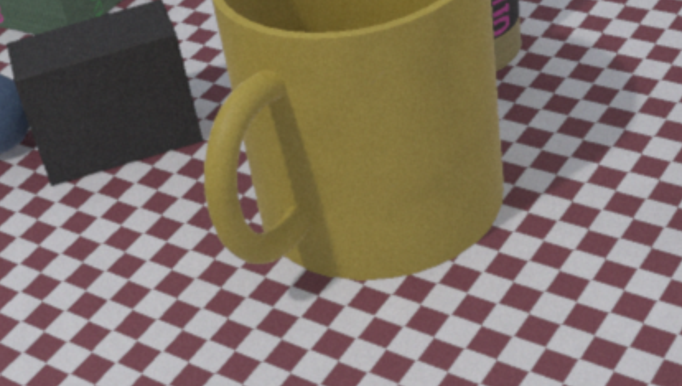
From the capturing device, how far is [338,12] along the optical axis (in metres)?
0.476

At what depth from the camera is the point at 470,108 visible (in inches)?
16.51

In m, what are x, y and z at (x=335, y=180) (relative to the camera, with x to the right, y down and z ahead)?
(-0.002, -0.004, 0.419)

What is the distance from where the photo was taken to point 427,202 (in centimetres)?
42.7

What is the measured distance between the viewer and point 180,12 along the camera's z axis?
0.599m

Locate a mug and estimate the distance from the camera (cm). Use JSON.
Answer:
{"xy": [364, 104], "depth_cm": 39.8}

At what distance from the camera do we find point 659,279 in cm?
42.8

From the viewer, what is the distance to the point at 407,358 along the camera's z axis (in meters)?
0.415

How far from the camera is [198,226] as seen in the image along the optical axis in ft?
1.570

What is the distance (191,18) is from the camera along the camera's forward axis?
1.944 ft

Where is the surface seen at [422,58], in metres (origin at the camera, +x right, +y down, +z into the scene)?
(0.024, -0.040, 0.394)
